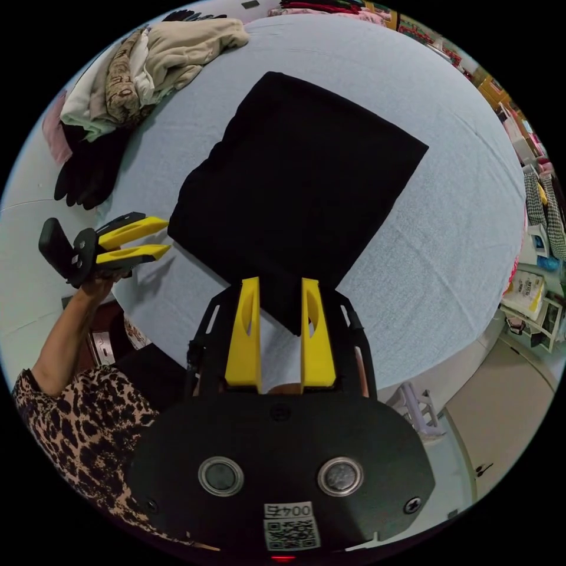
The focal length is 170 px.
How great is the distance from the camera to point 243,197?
0.197m

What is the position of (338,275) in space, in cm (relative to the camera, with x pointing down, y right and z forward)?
(-1.9, 7.2, 19.8)

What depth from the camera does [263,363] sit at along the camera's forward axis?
264mm

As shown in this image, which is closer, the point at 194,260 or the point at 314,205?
the point at 314,205

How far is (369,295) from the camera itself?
7.88 inches

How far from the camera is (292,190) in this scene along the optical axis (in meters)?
0.182

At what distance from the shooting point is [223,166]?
0.191m

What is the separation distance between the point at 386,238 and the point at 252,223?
0.173 m

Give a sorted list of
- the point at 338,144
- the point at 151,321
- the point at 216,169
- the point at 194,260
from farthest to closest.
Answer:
the point at 151,321
the point at 194,260
the point at 216,169
the point at 338,144

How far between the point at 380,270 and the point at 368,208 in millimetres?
79

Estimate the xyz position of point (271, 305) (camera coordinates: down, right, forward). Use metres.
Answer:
(0.021, -0.012, 0.226)

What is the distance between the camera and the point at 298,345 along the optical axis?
24.0 centimetres

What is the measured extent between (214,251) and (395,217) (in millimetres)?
253

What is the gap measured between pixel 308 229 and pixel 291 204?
3.7 cm

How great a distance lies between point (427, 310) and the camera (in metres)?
0.181

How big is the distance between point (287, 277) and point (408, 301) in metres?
0.172

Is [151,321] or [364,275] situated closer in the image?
[364,275]

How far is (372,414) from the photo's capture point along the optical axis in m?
0.042

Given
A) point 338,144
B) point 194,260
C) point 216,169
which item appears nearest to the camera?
point 338,144

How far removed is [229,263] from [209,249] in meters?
0.040

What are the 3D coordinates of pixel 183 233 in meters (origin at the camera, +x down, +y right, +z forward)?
(-0.092, -0.159, 0.234)

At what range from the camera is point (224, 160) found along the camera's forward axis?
0.188 meters

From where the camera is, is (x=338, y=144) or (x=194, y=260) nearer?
(x=338, y=144)
